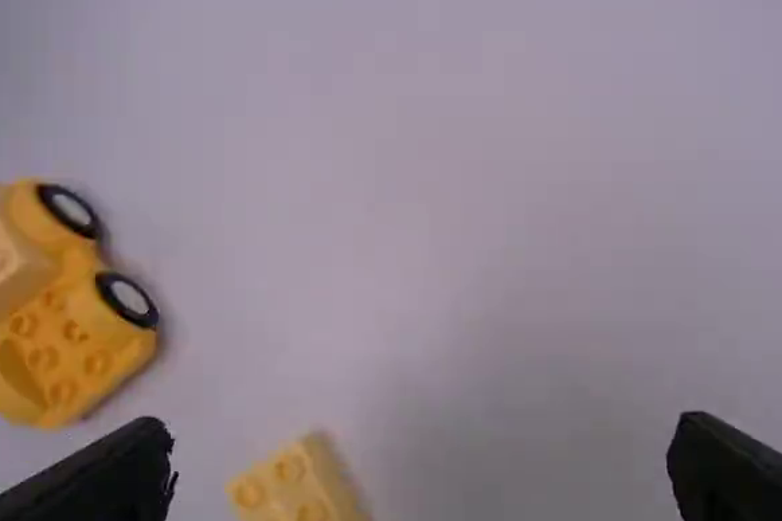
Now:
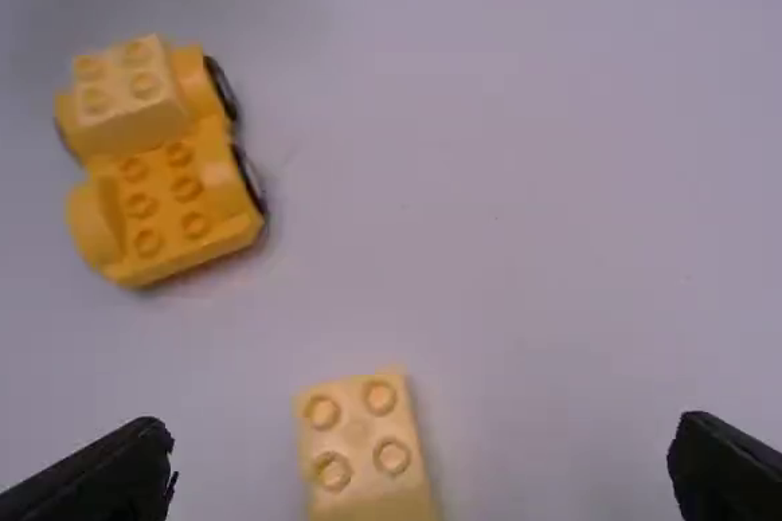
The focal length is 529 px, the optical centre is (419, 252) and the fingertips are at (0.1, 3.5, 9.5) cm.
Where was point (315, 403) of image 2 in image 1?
[243, 490]
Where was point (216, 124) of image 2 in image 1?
[78, 253]
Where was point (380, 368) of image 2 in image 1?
[287, 443]
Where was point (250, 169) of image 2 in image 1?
[126, 289]
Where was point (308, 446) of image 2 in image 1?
out of view
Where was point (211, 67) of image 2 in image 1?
[48, 200]
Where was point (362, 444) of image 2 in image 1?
[287, 511]
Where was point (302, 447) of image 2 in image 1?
out of view
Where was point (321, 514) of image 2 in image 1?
out of view
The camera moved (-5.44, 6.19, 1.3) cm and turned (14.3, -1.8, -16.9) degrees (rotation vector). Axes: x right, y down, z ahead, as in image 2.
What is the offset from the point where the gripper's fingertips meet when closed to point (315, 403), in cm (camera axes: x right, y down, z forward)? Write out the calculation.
Match in image 1: (243, 490)
Lens distortion: small
Corrected for the turn = (243, 490) rotated by (-14.3, 1.8, 16.9) degrees = (147, 593)
Shift in y = 593 - 403 = 190 px
Pixels from centre = 593 - 252 = 341 px
Depth = (focal length * move down - pixels from centre * move ahead) / shift = (529 * 6.19 - 341 * 1.3) / 190 = (3274.51 - 443.3) / 190 = 2831.21 / 190 = 14.9 cm
Right of the camera = (x - centre x) * depth / focal length = (315 - 419) * 14.9 / 529 = -2.9 cm
Down from the camera = (y - centre y) * depth / focal length = (403 - 252) * 14.9 / 529 = 4.3 cm
Offset = (right, down, depth) - fingertips = (-2.9, 4.3, 14.9) - (0.1, 3.5, 9.5) = (-3.0, 0.8, 5.4) cm
Between the fingers? no
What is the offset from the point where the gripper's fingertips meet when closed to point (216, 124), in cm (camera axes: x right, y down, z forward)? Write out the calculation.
Match in image 1: (78, 253)
Lens distortion: small
Corrected for the turn = (78, 253) rotated by (-14.3, 1.8, 16.9) degrees = (93, 287)
Shift in y = 287 - 124 = 163 px
Pixels from centre = 287 - 252 = 35 px
Depth = (focal length * move down - pixels from centre * move ahead) / shift = (529 * 6.19 - 35 * 1.3) / 163 = (3274.51 - 45.5) / 163 = 3229.01 / 163 = 19.8 cm
Right of the camera = (x - centre x) * depth / focal length = (216 - 419) * 19.8 / 529 = -7.6 cm
Down from the camera = (y - centre y) * depth / focal length = (124 - 252) * 19.8 / 529 = -4.8 cm
Offset = (right, down, depth) - fingertips = (-7.6, -4.8, 19.8) - (0.1, 3.5, 9.5) = (-7.7, -8.3, 10.3) cm
Between the fingers? no
